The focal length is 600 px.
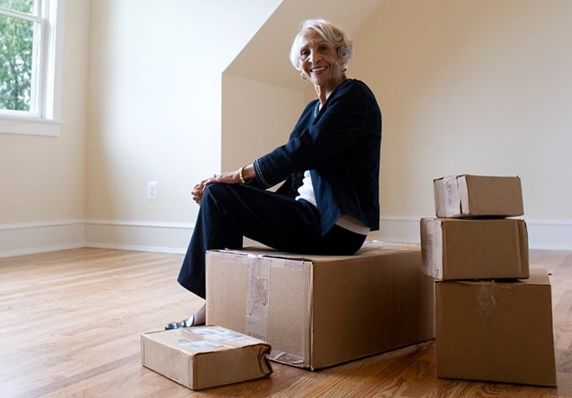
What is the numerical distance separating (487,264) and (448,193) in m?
0.21

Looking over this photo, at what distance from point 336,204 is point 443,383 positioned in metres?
0.53

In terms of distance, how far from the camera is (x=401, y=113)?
14.2ft

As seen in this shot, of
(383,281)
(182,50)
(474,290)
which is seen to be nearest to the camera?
(474,290)

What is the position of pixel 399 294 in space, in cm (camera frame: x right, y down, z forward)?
(33, 27, 173)

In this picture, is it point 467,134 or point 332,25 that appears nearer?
point 332,25

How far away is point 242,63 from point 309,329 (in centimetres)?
254

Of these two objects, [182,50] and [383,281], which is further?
[182,50]

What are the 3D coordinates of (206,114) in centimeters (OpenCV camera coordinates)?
(-49, -53, 375)

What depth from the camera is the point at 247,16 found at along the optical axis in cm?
364

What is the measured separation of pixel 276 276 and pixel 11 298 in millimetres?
1386

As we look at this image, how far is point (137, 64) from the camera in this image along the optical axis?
4070mm

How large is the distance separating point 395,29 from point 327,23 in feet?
8.88

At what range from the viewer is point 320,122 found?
1655 millimetres

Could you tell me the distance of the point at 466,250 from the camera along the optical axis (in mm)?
1422

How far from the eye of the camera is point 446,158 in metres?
4.18

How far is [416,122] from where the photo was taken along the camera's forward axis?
4.29 meters

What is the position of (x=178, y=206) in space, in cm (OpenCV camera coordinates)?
(-69, 5, 388)

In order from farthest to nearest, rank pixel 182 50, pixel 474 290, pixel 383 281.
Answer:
pixel 182 50, pixel 383 281, pixel 474 290

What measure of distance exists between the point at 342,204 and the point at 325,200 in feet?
0.21

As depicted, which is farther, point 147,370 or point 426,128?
point 426,128

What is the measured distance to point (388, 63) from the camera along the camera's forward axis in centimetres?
438

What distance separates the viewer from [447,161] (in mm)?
4180
